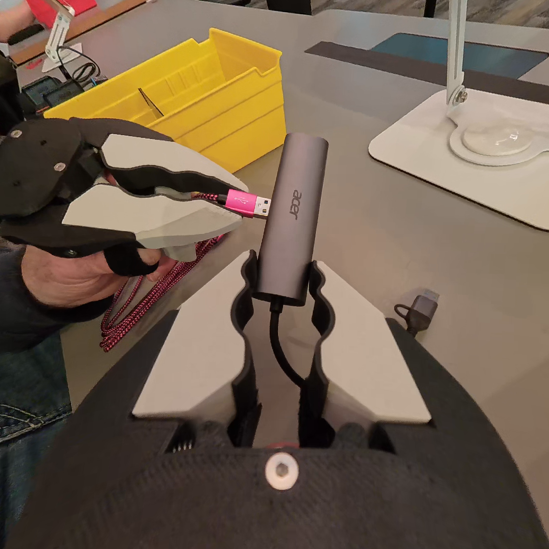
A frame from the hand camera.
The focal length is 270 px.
What's the camera's distance to the spot at (x=62, y=418)?
27.5 centimetres from the camera.

Camera distance of the spot at (x=273, y=346)?
Looks like 13.9 centimetres.

For this image, determine the depth of the spot at (x=130, y=294).
About 29.2 centimetres.

Please report the distance between the lens and the spot at (x=264, y=318).
I'd estimate 24.6 centimetres.

What's the z-distance of the spot at (x=419, y=24) from the camera?
Estimated at 50.8 centimetres.

